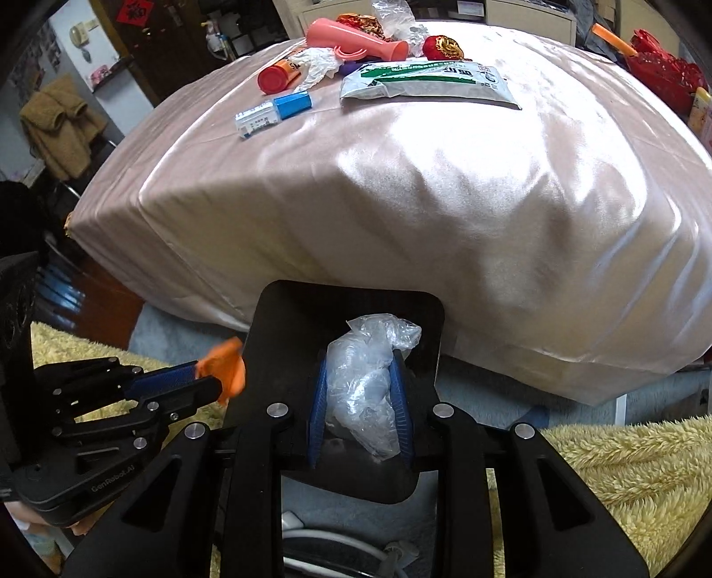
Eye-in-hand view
The green-and-white packet is how far from the camera? Tell me briefly.

Roughly 0.128 metres from the viewpoint.

Compare the depth of the point at column 391, row 236 and the point at column 371, row 145. Which is farther? Answer in a sentence.

The point at column 391, row 236 is further away.

Find the red-capped tube. Give the pixel, then the depth in m.

column 277, row 75, 0.190 metres

Point to the pale satin cloth, then give the depth in m.

column 400, row 200, 0.123 metres

